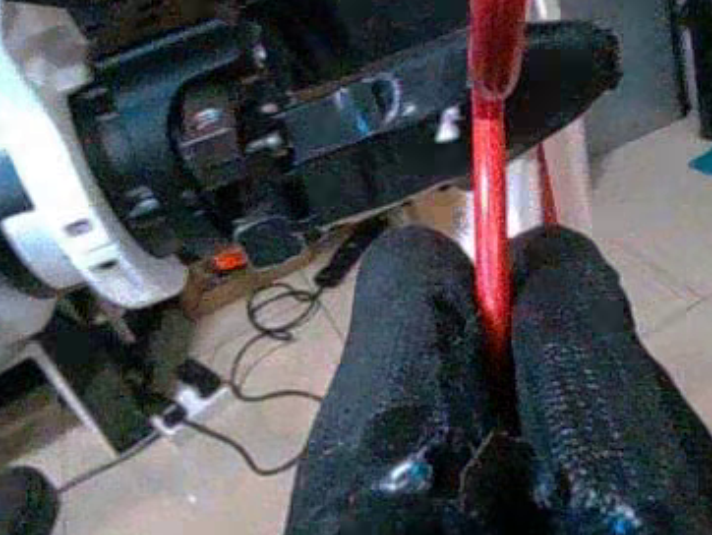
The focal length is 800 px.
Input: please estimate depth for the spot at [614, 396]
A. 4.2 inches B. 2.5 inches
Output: B. 2.5 inches
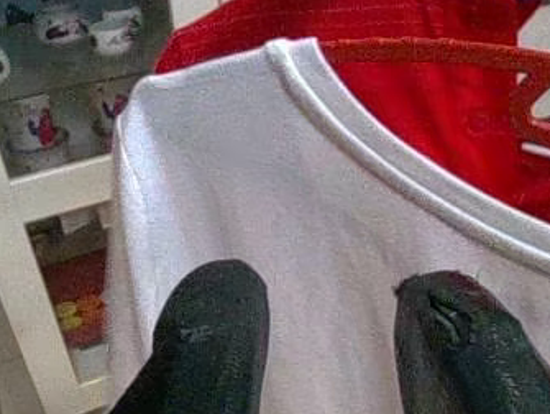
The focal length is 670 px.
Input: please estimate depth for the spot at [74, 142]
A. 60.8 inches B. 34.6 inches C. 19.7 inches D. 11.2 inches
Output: B. 34.6 inches
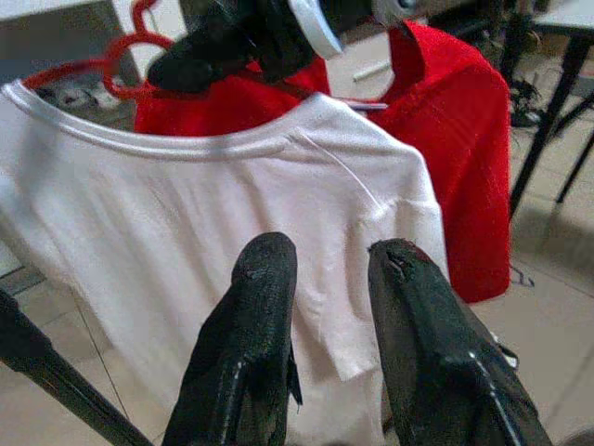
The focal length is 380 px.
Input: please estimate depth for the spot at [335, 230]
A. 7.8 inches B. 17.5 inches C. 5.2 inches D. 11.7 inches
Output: D. 11.7 inches
